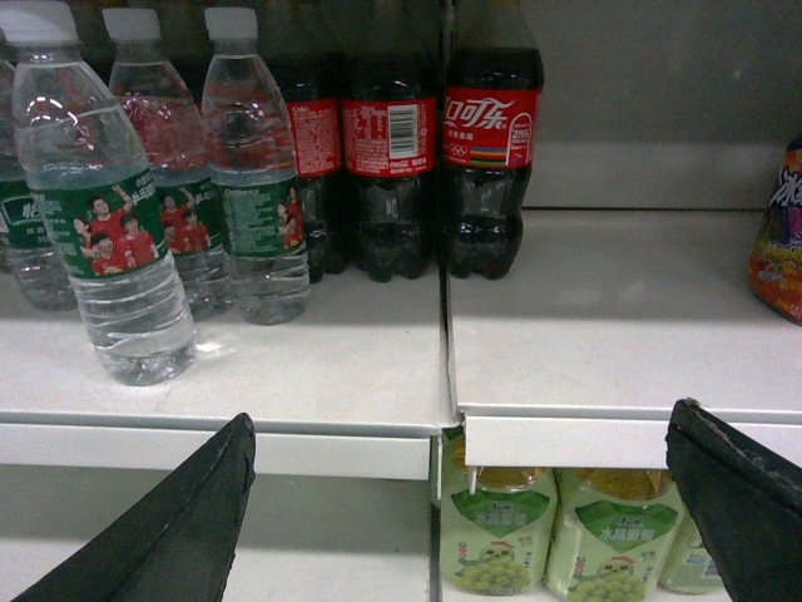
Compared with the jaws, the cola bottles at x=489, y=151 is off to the right.
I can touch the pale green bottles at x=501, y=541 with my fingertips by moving 0.065 meters to the right, 0.310 meters down and 0.194 meters forward.
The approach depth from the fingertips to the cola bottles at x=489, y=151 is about 0.329 meters.
